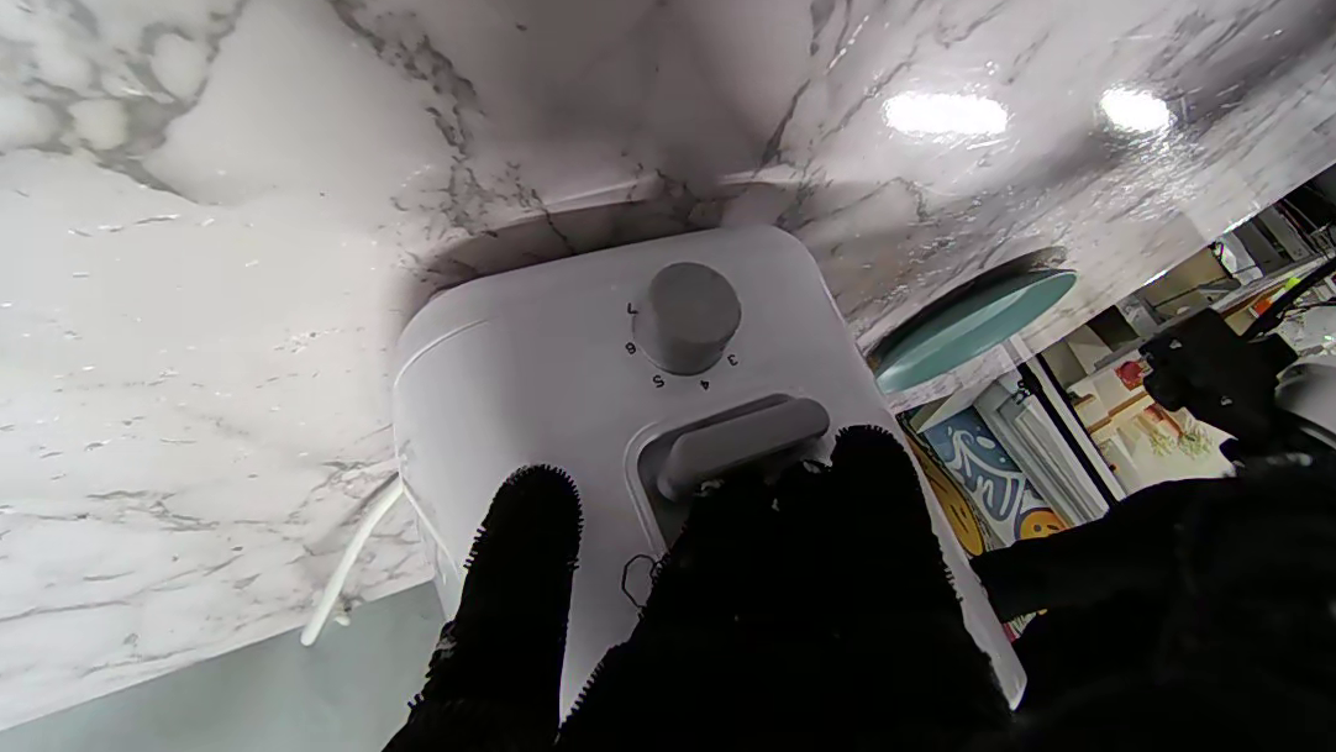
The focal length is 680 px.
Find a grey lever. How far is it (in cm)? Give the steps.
Position in the image: (710, 451)
Edge pixels: (657, 479), (819, 402)
Apparent size = √((819 − 657)² + (479 − 402)²) = 179 px
True size ≈ 4.7 cm
Distance from the camera = focal length × true size ÷ apparent size = 680 × 4.7 ÷ 179 = 17.9 cm
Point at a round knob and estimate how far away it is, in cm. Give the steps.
Position in the image: (689, 311)
Edge pixels: (657, 366), (714, 270)
Apparent size = √((714 − 657)² + (366 − 270)²) = 112 px
True size ≈ 2.8 cm
Distance from the camera = focal length × true size ÷ apparent size = 680 × 2.8 ÷ 112 = 17.0 cm
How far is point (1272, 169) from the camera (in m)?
0.608
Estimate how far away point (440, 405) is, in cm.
16.5
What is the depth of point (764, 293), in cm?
19.9
